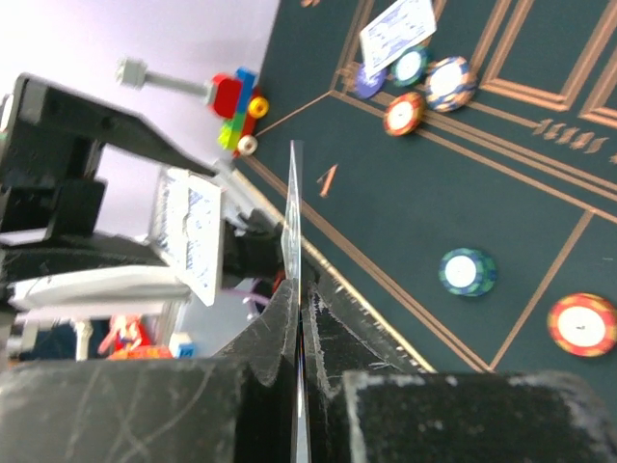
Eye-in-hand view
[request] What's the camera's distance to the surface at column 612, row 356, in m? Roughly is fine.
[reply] Looks like 0.28 m.
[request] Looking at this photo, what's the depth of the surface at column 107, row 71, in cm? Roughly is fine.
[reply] 65 cm from the camera.
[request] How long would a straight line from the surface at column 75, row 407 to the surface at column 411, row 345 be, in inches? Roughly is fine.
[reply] approx 16 in
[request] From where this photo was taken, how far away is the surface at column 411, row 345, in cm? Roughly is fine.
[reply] Its depth is about 42 cm.
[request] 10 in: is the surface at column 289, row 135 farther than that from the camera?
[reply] Yep
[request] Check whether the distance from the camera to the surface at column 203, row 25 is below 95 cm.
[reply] Yep
